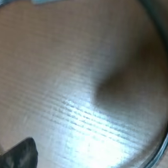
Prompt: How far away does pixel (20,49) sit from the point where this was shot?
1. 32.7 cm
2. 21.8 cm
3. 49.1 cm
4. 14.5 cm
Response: 4

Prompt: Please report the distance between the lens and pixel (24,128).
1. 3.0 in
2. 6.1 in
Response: 2

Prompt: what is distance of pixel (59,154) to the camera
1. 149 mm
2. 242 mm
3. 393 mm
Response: 1

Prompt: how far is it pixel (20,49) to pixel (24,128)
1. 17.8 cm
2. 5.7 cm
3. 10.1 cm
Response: 2

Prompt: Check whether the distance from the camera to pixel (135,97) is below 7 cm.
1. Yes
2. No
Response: 2

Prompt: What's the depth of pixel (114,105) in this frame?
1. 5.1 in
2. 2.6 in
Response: 1

